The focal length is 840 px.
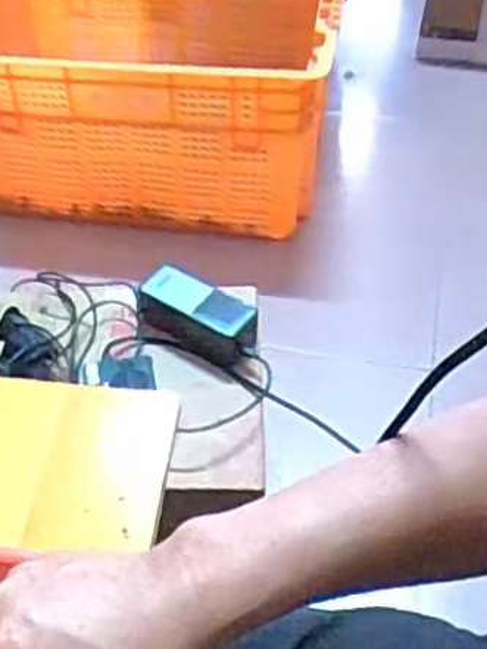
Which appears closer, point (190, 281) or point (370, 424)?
point (190, 281)

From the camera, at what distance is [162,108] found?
1199mm

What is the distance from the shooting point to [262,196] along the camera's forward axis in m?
1.30

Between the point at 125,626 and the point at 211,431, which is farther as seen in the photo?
the point at 211,431

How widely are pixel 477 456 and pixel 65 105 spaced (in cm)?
99.1

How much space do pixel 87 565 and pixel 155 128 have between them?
94.9cm

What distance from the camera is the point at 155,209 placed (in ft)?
4.37

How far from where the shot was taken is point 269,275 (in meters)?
1.49

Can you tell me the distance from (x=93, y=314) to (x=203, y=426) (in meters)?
0.21

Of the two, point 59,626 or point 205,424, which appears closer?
point 59,626

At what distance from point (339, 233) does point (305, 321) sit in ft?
0.87

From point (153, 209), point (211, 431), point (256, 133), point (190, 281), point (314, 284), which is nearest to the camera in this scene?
point (211, 431)

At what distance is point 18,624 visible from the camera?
33.8cm

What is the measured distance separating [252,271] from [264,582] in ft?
3.70

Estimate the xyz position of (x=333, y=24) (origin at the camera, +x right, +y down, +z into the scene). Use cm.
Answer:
(13.0, -44.3, 128.6)

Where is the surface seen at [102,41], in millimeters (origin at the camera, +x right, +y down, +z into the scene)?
(-273, -543, 1624)

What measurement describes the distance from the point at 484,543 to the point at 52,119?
1.03 metres

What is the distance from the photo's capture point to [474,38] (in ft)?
5.61

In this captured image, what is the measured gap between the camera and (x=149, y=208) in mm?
1333

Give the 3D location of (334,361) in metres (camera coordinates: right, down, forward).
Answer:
(0.129, 0.053, 1.225)

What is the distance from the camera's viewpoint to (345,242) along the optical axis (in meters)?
1.49

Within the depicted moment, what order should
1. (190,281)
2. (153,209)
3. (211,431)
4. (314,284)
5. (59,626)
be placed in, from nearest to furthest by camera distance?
(59,626)
(211,431)
(190,281)
(153,209)
(314,284)

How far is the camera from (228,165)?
1.25 m
